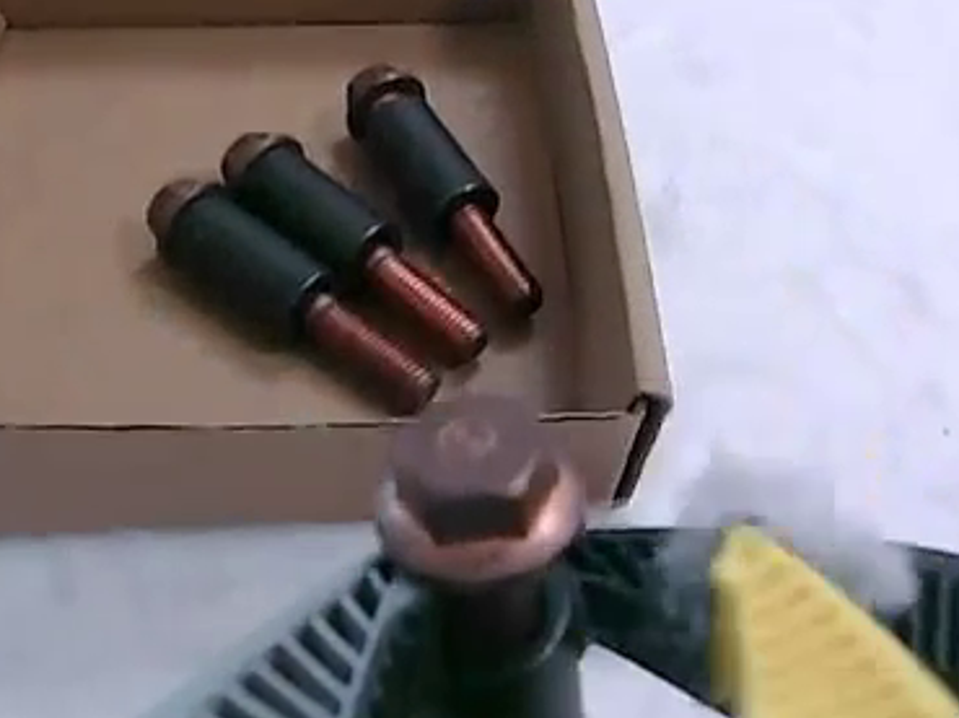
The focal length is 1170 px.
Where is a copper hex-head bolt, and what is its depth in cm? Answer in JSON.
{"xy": [447, 195], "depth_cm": 25.9}
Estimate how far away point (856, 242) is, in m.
0.28
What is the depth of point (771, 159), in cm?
29.4
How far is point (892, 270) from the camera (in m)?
0.27
